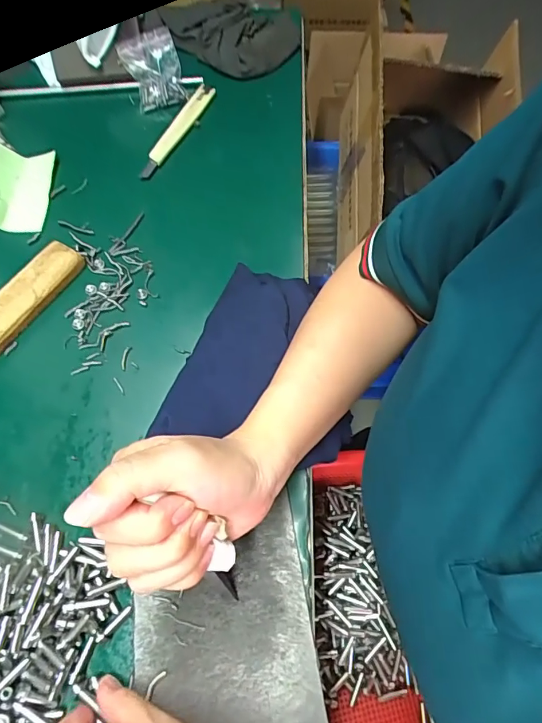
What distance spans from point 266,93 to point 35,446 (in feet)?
1.471

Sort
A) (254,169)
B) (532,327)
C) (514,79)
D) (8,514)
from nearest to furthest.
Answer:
(532,327), (8,514), (254,169), (514,79)

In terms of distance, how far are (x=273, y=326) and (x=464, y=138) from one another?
2.181ft

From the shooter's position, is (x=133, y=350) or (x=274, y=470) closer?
(x=274, y=470)

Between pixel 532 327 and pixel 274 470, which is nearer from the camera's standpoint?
pixel 532 327

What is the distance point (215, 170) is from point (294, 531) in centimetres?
37.8

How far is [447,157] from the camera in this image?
782 mm

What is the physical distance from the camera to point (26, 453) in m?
0.332

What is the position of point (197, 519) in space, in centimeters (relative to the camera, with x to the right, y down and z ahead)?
(-3.7, 7.9, 22.1)

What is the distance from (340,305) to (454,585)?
0.194 metres

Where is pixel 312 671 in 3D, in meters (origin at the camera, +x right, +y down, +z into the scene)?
(0.026, 0.191, 0.272)

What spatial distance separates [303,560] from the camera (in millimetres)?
300

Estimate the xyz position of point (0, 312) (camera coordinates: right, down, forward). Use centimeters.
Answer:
(-22.4, -4.1, 36.6)

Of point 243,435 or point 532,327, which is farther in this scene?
point 243,435

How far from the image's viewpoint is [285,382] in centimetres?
28.0

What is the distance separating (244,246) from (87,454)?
0.776 ft

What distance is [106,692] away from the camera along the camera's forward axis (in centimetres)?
25.7

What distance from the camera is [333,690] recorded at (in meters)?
0.372

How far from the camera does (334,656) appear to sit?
14.72 inches

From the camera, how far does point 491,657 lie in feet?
0.584

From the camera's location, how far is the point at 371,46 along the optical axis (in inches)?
22.94

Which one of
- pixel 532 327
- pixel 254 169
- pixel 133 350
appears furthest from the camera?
pixel 254 169

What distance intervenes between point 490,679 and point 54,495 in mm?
284
